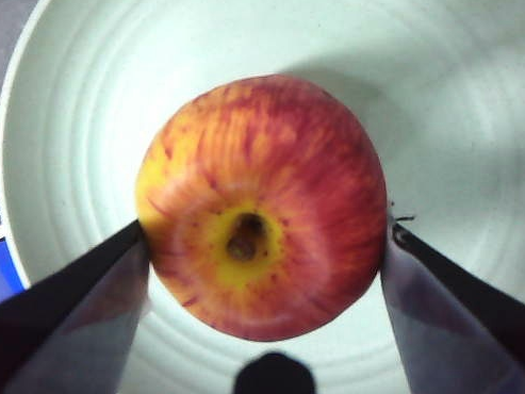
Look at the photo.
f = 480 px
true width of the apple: 5.8 cm
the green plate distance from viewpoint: 16.3 cm
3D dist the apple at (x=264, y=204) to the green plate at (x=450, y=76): 9.1 cm
